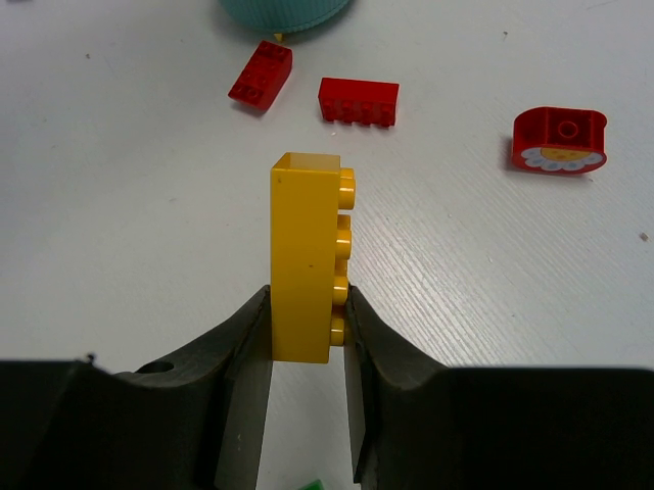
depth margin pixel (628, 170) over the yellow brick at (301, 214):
19 cm
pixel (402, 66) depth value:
36 cm
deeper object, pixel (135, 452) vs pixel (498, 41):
Pixel (498, 41)
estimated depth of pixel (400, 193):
33 cm
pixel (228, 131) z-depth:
36 cm
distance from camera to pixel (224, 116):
37 cm
